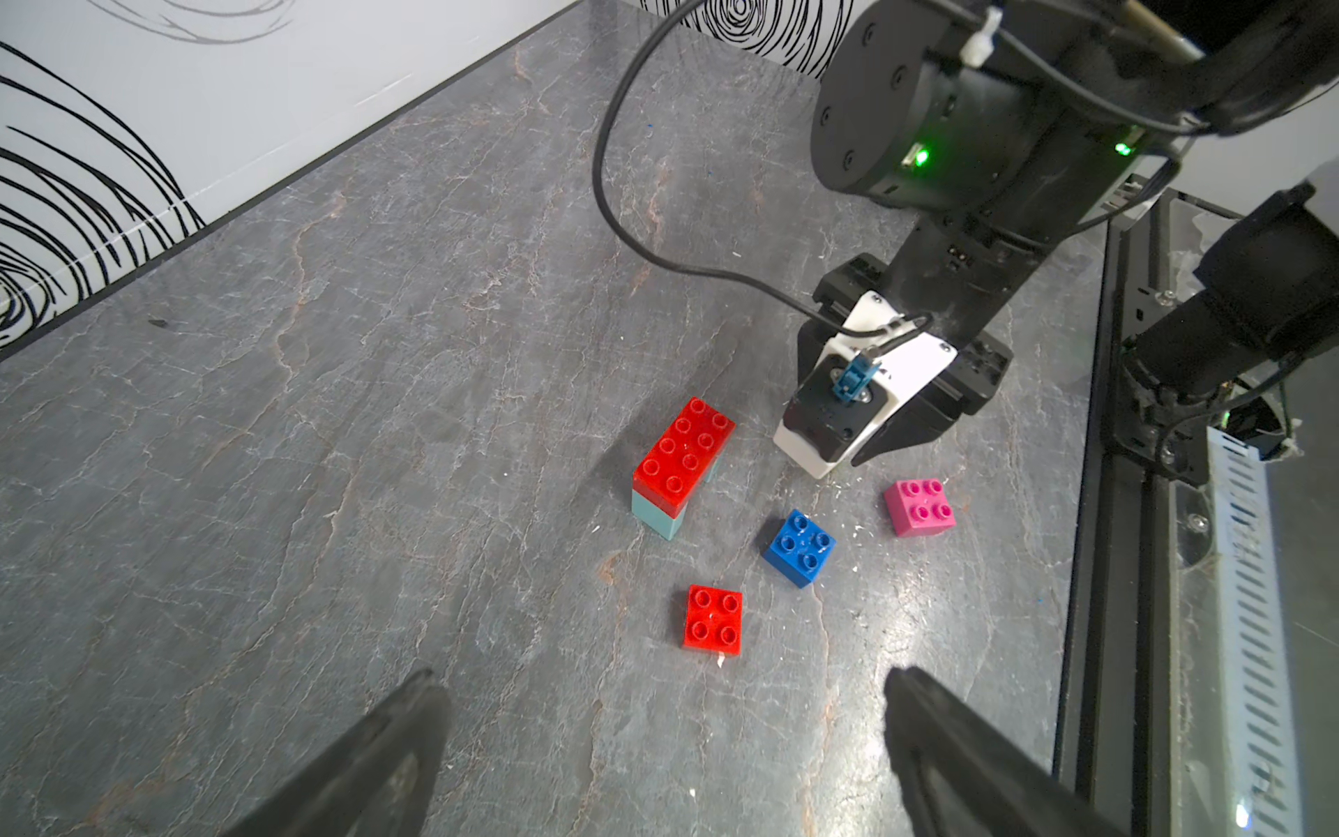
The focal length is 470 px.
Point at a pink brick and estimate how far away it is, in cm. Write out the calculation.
Location: (918, 507)
Edge pixels: (891, 516), (945, 498)
Size in pixels = √((945 − 891)² + (516 − 498)²) = 57 px
Real size ≈ 3.7 cm
Distance from the camera = focal length × real size / size in pixels = 470 × 3.7 / 57 = 30.5 cm
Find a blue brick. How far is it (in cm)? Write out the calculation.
Location: (802, 547)
Edge pixels: (782, 572), (817, 526)
Size in pixels = √((817 − 782)² + (572 − 526)²) = 58 px
Real size ≈ 3.5 cm
Distance from the camera = focal length × real size / size in pixels = 470 × 3.5 / 58 = 28.4 cm
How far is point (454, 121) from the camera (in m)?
0.496
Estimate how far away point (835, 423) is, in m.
0.198
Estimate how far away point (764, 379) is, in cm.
37.5
